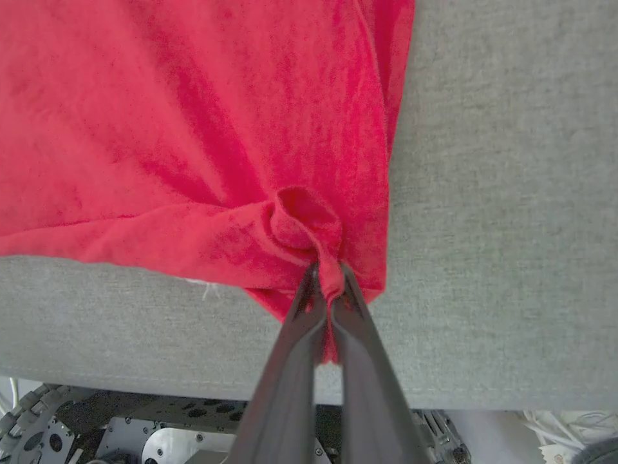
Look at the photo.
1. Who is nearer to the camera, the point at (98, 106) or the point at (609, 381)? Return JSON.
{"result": "point at (609, 381)"}
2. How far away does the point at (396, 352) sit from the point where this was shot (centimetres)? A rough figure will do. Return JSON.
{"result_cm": 13}
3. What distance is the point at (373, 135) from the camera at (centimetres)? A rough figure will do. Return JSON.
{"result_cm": 11}
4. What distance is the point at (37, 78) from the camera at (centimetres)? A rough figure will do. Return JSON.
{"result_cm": 15}
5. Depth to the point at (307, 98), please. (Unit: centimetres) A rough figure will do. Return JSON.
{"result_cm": 12}
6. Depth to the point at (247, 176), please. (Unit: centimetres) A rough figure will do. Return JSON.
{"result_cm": 13}
